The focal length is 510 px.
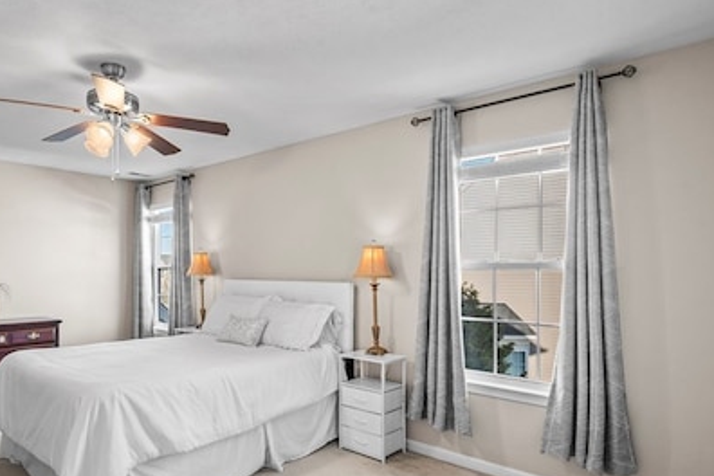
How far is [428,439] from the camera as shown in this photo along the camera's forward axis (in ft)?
12.5

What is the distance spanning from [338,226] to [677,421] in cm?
264

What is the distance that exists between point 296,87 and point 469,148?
1.29 metres

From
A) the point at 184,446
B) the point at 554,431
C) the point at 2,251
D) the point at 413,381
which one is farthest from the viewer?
the point at 2,251

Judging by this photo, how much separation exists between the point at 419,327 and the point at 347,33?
206cm

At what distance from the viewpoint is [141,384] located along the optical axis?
2616mm

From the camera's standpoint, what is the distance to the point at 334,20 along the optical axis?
8.48 ft

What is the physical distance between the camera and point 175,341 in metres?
4.18

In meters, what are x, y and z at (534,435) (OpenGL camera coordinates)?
(1.11, -1.27, -3.38)

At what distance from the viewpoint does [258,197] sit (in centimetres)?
513

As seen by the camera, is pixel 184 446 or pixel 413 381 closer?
pixel 184 446

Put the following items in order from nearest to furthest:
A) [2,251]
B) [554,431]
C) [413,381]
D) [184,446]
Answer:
[184,446] < [554,431] < [413,381] < [2,251]

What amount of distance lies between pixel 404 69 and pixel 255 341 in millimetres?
2333

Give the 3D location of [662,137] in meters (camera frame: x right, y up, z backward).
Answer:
(1.63, 0.53, -3.13)

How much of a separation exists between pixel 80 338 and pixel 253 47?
450cm

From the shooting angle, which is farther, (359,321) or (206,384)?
(359,321)

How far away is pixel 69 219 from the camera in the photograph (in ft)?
18.4

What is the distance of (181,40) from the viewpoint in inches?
104

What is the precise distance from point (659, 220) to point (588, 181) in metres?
0.41

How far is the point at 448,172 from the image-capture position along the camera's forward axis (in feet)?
12.4

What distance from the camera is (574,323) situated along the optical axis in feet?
10.5

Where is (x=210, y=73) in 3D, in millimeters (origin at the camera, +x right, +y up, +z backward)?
(-904, 992, -3088)
